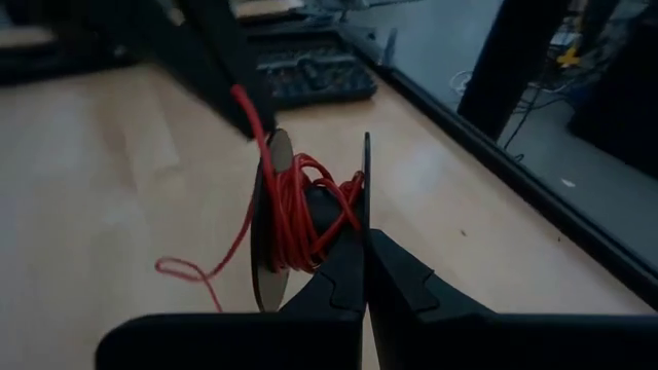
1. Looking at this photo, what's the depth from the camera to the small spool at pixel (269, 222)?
About 11.0 cm.
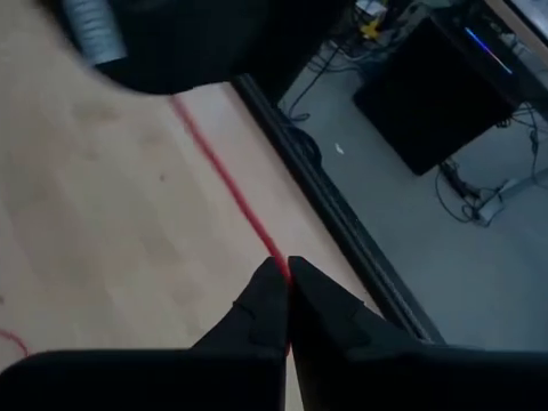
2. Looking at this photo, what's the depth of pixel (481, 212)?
About 228.3 cm.
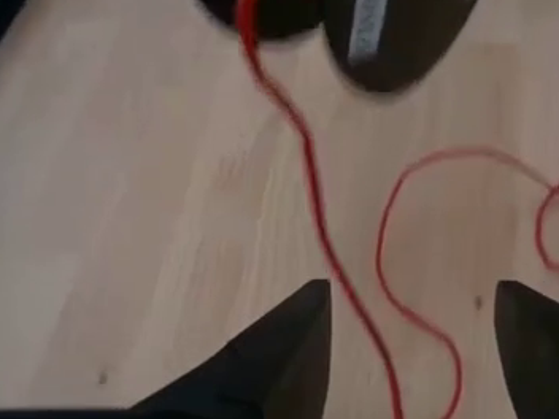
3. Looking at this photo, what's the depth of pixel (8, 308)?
About 28.2 cm.
